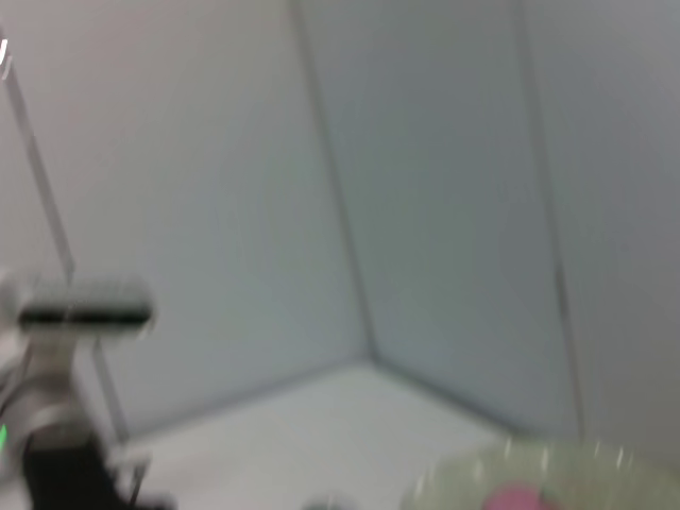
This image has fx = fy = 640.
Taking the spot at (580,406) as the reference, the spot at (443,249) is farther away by 0.12 meters.
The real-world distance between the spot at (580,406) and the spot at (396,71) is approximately 0.39 meters.
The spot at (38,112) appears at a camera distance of 0.76 meters.
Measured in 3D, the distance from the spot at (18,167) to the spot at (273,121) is 0.32 meters.
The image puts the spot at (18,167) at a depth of 0.76 meters.
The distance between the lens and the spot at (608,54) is 0.46 meters.
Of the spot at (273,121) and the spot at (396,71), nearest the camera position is the spot at (396,71).
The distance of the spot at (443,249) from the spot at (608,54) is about 0.30 meters.
